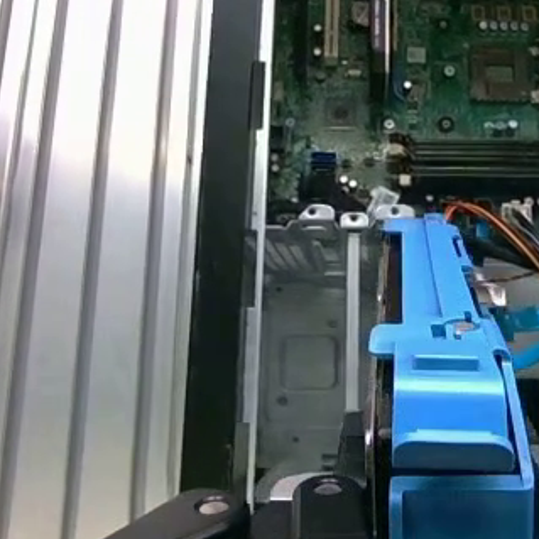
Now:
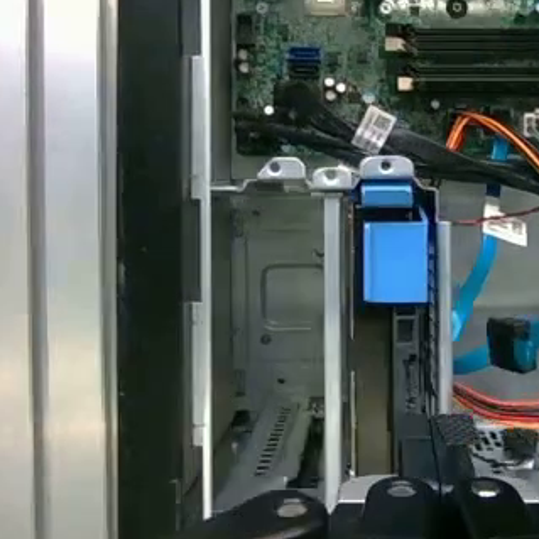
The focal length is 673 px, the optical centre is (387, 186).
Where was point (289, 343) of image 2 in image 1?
[304, 405]
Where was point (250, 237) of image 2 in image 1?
[273, 310]
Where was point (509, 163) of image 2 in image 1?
[490, 240]
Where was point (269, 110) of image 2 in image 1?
[294, 200]
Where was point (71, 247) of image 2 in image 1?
[117, 318]
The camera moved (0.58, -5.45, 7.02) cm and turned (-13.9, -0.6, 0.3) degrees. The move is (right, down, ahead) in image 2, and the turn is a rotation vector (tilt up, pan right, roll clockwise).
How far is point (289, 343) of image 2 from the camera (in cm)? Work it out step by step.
In image 1: (304, 405)
Lens distortion: small
Corrected for the turn = (304, 405) rotated by (13.9, 0.6, -0.3) degrees = (316, 235)
Disparity in y = 235 − 343 = -108 px
Pixels from centre = 235 − 186 = 49 px
Depth = (focal length × move down − pixels from centre × move ahead) / disparity = (673 × (-5.45) − 49 × 7.02) / (-108) = (-3667.85 − 343.98) / (-108) = -4011.83 / (-108) = 37.1 cm
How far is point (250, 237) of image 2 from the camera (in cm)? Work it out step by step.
In image 1: (273, 310)
Lens distortion: small
Corrected for the turn = (273, 310) rotated by (13.9, 0.6, -0.3) degrees = (282, 146)
Disparity in y = 146 − 237 = -91 px
Pixels from centre = 146 − 186 = -40 px
Depth = (focal length × move down − pixels from centre × move ahead) / disparity = (673 × (-5.45) − (-40) × 7.02) / (-91) = (-3667.85 − (-280.8)) / (-91) = -3387.05 / (-91) = 37.2 cm
